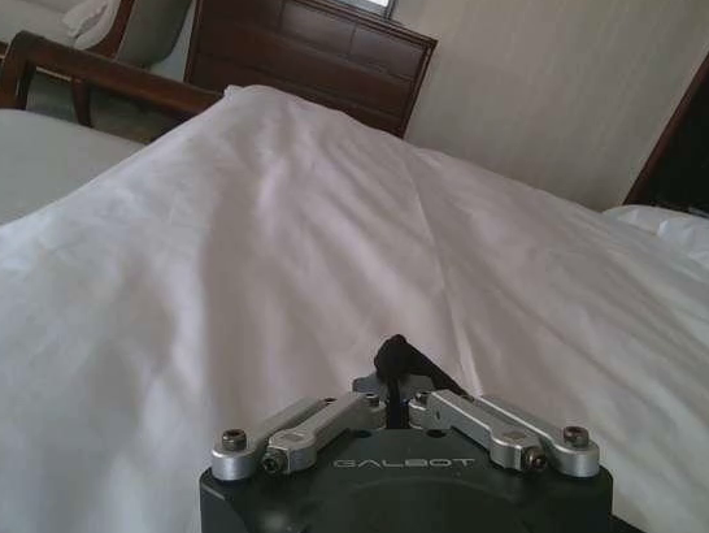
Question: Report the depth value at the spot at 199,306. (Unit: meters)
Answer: It's about 0.356 meters away.

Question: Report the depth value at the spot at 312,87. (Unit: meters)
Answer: It's about 2.594 meters away.

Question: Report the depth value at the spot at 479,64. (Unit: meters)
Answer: It's about 2.982 meters away.

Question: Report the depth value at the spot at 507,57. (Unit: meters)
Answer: It's about 2.964 meters away.

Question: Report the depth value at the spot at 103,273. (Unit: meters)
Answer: It's about 0.363 meters away.

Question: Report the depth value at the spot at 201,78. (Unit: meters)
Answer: It's about 2.578 meters away.

